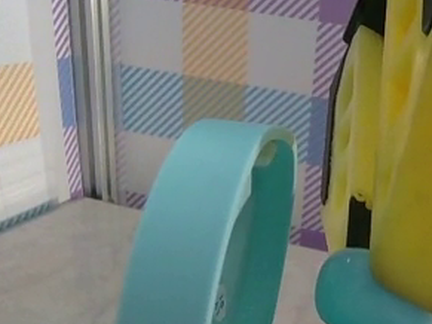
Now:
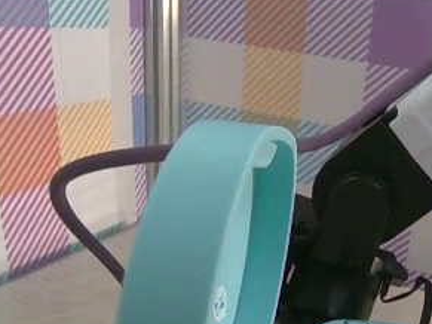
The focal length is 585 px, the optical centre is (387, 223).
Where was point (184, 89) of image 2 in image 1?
[117, 52]
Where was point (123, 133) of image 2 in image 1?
[49, 100]
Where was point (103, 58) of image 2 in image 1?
[20, 16]
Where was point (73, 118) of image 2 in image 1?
out of view
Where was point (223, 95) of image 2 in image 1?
[161, 59]
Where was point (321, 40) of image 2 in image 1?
out of view
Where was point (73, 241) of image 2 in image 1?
out of view
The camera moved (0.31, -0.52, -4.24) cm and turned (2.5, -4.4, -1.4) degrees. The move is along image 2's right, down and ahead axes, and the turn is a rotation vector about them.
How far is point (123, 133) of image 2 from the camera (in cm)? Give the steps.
Match in image 1: (49, 100)
Lens distortion: too large to triangulate
Estimated depth ≈ 79.2 cm
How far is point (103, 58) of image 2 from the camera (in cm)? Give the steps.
Match in image 1: (20, 16)
Lens distortion: too large to triangulate
Estimated depth ≈ 73.0 cm
